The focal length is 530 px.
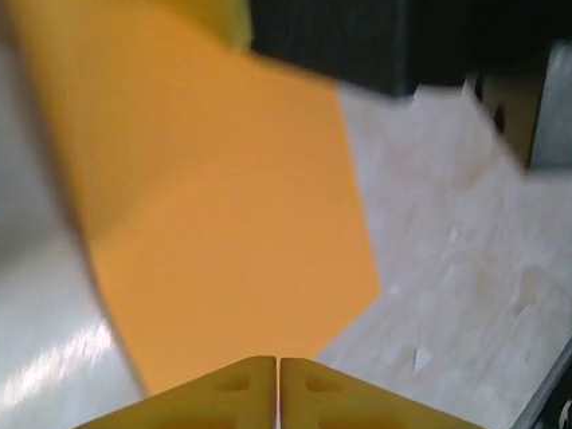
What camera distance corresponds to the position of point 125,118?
0.128 metres

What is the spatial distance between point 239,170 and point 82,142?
0.047 m

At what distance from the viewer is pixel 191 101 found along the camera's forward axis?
5.51 inches

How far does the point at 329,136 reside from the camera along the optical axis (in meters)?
0.178

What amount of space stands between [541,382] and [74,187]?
330 millimetres

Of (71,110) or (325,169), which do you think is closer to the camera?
(71,110)

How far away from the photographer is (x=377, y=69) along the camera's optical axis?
4.22 inches

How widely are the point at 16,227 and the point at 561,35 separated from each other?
0.112m

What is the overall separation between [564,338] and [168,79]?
0.342 metres

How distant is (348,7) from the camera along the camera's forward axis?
10.1 cm

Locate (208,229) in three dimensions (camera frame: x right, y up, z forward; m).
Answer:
(-0.022, -0.004, 0.150)

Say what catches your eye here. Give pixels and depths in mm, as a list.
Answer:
- paper (218, 201): 150 mm

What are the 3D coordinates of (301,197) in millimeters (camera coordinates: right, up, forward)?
(5, 6, 173)

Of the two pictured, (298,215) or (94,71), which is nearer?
(94,71)

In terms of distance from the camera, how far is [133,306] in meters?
0.137

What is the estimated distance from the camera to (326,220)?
0.183 metres

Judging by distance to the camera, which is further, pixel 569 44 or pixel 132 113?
pixel 132 113

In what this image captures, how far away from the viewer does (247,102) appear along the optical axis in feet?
0.502
